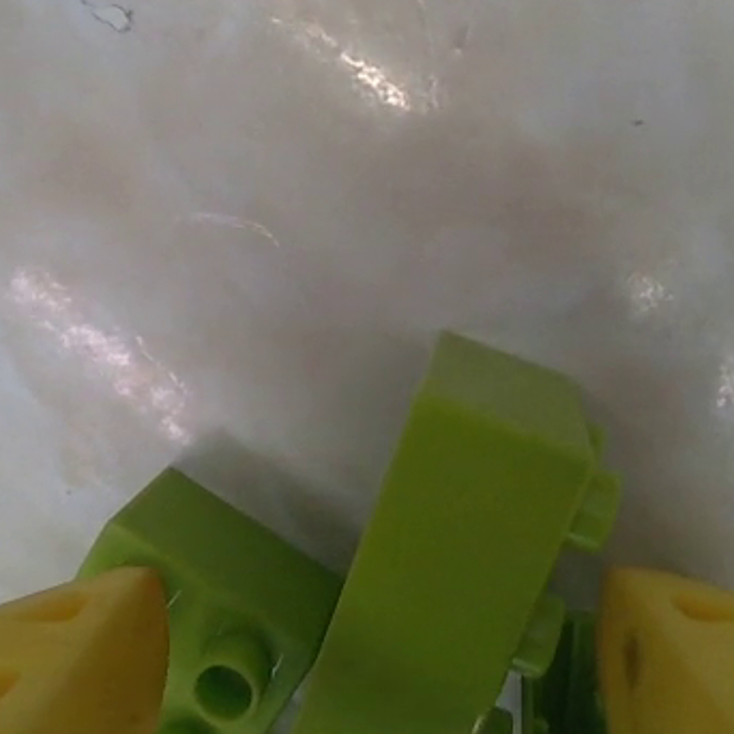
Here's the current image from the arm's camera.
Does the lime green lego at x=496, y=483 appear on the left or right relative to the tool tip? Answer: Right
